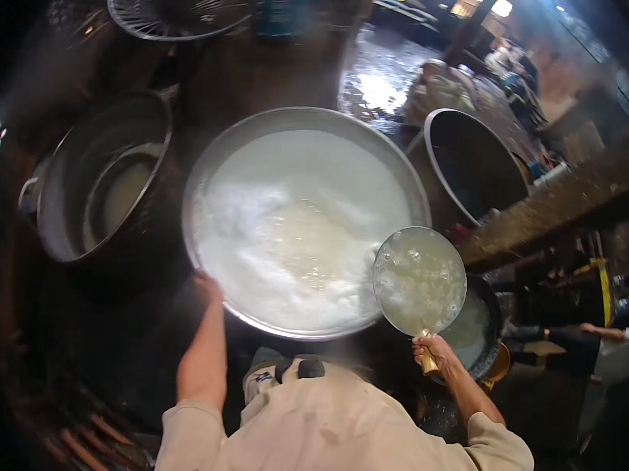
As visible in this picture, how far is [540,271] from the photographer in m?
1.485

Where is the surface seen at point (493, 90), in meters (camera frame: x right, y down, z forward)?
(2.772, -2.362, 2.538)

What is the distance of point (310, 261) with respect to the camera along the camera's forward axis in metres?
0.756

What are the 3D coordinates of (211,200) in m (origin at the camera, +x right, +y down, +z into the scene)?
(-0.338, -0.114, 0.738)

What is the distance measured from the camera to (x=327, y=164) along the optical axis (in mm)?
851

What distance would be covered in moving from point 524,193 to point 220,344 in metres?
1.562

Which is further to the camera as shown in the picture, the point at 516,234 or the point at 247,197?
the point at 247,197

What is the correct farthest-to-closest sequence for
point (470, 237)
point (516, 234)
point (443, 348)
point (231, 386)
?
point (231, 386)
point (470, 237)
point (516, 234)
point (443, 348)

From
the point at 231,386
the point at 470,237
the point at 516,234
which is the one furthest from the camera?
the point at 231,386

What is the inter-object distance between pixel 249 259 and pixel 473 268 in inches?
31.56

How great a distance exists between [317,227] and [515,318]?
2.537 meters

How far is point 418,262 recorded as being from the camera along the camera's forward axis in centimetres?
58.2

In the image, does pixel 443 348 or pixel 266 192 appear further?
pixel 266 192

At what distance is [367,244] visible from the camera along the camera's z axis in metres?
0.794

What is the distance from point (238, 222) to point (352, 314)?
45.5 cm

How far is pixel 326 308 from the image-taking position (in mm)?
703

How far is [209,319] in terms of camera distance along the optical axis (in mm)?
434

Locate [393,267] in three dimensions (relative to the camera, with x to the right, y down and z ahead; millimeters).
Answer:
(196, 80, 576)

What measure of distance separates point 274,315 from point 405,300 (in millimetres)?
368

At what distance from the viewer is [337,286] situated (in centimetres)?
73.8

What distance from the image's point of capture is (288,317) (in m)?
0.677

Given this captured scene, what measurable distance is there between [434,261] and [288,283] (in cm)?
42.7

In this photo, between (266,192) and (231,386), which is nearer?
(266,192)
